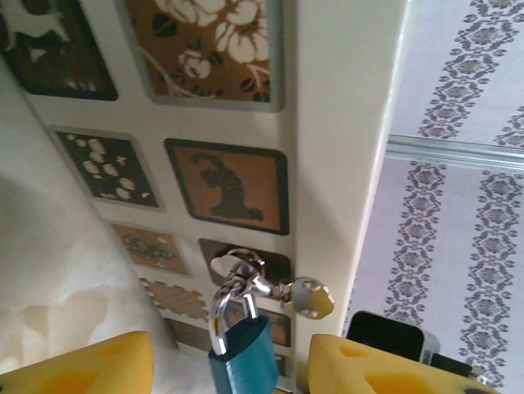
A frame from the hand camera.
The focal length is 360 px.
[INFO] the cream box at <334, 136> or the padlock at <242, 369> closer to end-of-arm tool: padlock
